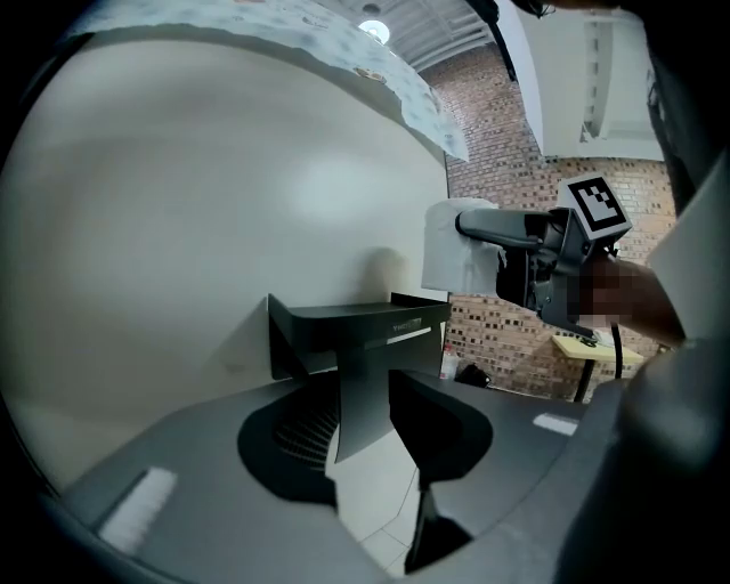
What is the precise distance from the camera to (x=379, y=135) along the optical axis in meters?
0.239

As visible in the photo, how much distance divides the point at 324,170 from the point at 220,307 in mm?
196

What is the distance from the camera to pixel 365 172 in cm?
22.8

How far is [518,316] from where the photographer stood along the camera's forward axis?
57.98 inches

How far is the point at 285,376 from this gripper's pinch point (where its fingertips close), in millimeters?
130

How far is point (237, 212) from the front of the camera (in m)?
0.138

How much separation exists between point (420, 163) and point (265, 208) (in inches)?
13.24

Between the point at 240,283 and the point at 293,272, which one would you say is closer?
the point at 240,283

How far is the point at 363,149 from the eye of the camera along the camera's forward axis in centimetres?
22.2

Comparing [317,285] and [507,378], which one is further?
[507,378]

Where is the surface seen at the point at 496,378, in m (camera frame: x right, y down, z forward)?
(1.537, 1.026, 1.594)

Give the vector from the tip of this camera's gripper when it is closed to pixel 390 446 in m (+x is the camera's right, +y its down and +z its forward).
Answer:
(0.054, 0.323, 0.218)

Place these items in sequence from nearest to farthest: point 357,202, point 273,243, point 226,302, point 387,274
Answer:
point 226,302
point 273,243
point 357,202
point 387,274

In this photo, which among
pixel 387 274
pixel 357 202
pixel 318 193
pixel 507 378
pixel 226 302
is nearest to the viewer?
pixel 226 302

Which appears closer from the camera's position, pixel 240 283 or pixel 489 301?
pixel 240 283

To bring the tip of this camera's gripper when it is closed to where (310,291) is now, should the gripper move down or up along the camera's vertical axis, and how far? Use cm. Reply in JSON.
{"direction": "up", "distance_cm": 5.2}

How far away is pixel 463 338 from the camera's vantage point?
2000mm

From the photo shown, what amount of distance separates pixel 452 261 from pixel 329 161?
196 mm

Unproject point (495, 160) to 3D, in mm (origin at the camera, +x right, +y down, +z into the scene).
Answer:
(1614, -1613, 1517)

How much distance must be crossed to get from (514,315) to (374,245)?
2.061 metres

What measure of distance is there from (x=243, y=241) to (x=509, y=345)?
7.531 ft

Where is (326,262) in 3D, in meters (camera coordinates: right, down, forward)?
(-0.046, -0.033, 0.204)

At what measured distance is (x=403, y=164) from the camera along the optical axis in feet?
0.921

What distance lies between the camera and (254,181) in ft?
0.467

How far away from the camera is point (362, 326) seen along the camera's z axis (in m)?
0.111

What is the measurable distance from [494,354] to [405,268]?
83.55 inches

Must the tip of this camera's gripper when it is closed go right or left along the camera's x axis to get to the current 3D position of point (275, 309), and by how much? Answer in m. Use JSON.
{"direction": "left", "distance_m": 0.089}
